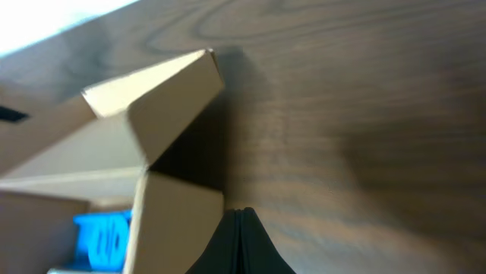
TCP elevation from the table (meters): 0.112
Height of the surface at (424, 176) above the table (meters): 0.000
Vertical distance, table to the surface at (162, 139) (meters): 0.088
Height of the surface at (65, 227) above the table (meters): 0.028
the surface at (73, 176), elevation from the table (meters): 0.092
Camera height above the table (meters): 0.203
